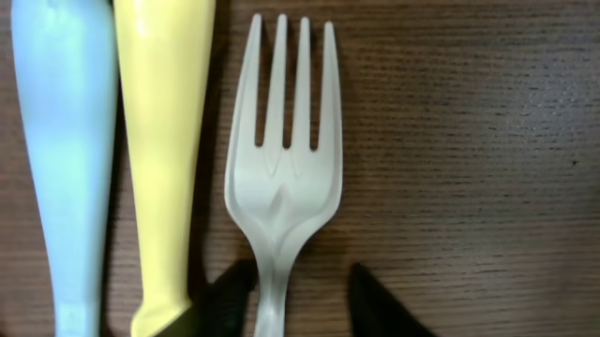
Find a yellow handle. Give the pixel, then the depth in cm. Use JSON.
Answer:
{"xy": [165, 140], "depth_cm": 7.4}

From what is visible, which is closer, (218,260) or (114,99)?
(114,99)

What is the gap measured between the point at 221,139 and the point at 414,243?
69 mm

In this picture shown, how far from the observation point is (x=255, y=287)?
9.8 cm

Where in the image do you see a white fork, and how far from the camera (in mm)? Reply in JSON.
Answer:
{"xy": [280, 178], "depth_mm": 78}

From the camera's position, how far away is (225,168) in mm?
85

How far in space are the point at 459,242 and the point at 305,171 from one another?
61 mm

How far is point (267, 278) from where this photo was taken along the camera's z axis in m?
0.09

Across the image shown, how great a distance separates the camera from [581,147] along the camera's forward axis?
0.09 meters

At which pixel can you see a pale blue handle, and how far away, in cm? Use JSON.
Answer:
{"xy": [60, 160], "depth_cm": 7.5}

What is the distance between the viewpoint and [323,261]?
97 millimetres

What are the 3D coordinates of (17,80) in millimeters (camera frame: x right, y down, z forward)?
(-66, -21, 70)

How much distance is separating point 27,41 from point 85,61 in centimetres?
1.2

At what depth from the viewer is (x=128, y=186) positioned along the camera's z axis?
0.278 ft

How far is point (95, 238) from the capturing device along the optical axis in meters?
0.09

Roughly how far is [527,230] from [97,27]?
0.447ft

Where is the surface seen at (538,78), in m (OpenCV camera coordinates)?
(0.068, -0.026, 0.085)

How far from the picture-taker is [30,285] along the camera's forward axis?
0.09 meters
